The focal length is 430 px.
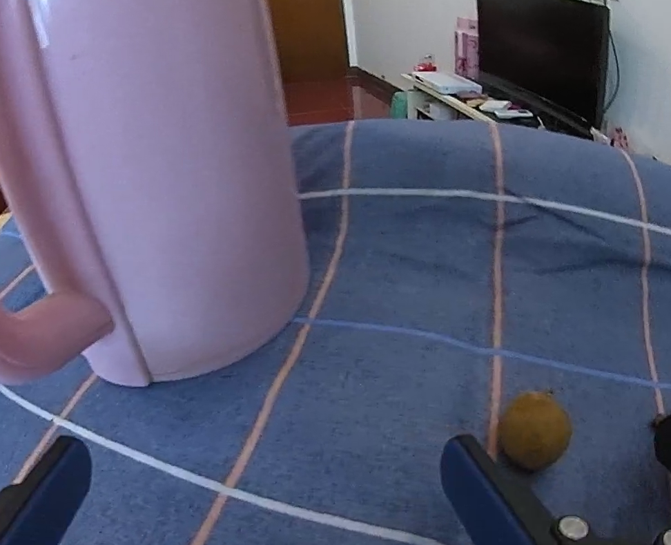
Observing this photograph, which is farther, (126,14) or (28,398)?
(28,398)

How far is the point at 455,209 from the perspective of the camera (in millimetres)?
226

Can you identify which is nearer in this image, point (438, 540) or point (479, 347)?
point (438, 540)

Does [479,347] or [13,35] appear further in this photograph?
[479,347]

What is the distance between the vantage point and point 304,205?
257mm

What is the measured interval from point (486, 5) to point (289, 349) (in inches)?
77.31

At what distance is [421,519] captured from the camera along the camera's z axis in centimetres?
12.1

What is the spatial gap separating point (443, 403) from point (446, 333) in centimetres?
3.8

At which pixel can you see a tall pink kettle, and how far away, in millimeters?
(112, 123), 109 millimeters

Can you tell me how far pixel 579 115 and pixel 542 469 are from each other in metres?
1.55

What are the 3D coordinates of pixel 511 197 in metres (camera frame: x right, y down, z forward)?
(0.097, -0.042, 0.216)

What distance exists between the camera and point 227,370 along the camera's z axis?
17.8 cm

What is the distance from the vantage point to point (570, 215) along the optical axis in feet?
0.67

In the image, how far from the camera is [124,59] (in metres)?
0.10

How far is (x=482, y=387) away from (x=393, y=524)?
0.228 feet

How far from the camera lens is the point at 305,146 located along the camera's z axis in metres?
0.26

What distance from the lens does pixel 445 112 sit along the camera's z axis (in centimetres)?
184.4

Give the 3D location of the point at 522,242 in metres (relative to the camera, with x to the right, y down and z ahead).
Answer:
(0.101, -0.018, 0.213)
